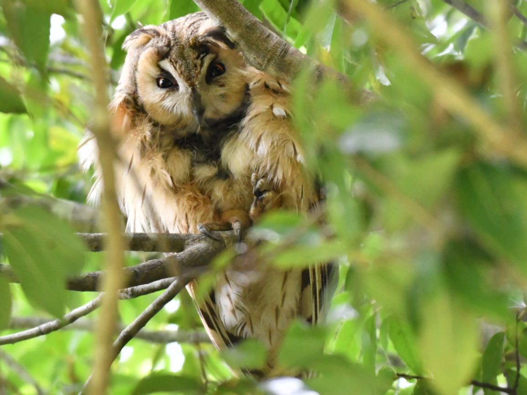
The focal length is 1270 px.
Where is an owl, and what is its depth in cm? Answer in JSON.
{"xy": [213, 169], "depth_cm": 109.6}
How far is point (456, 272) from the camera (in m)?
0.566
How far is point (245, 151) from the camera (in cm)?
106.6
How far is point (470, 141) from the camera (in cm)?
56.9
